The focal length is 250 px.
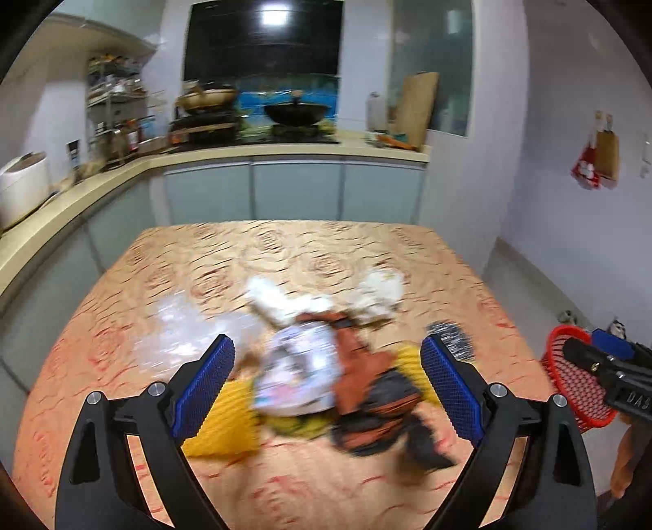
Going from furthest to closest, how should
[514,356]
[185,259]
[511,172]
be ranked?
[511,172], [185,259], [514,356]

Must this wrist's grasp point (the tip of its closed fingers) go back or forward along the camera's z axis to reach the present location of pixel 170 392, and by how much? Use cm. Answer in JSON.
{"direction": "back", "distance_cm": 6.7}

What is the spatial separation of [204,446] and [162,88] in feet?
5.385

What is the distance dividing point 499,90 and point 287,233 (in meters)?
0.944

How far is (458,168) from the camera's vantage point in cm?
80.1

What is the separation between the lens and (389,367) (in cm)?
15.3

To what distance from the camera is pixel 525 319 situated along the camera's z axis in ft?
3.998

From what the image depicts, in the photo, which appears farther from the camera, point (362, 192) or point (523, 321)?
point (523, 321)

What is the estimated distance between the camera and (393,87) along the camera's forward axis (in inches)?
45.31

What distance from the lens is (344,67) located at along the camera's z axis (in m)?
1.107

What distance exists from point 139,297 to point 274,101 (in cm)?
133.4

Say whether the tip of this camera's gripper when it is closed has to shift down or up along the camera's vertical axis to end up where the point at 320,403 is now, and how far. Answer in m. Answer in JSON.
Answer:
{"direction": "down", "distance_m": 0.052}

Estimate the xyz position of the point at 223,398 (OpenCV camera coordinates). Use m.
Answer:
(-0.072, 0.090, 0.150)

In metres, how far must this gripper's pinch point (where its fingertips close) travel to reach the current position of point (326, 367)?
0.054

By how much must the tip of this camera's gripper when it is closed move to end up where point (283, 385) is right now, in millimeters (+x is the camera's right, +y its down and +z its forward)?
(-28, 42, 25)

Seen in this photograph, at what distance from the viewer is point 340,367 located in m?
0.171

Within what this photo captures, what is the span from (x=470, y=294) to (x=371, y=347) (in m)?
0.196

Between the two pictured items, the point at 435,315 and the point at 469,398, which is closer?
the point at 469,398

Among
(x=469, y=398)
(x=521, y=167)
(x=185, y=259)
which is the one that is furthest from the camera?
(x=521, y=167)

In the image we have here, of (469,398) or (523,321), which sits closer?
(469,398)

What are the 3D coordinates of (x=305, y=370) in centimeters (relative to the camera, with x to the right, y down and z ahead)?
(-1.4, 7.0, 16.8)

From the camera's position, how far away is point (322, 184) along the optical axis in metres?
0.967

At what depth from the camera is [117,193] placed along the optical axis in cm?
55.9

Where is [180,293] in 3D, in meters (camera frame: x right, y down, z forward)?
(-0.198, 0.030, 0.301)

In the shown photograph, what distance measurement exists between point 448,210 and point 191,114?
3.970ft

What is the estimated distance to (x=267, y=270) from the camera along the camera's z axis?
0.357 meters

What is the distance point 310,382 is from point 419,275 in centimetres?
27.2
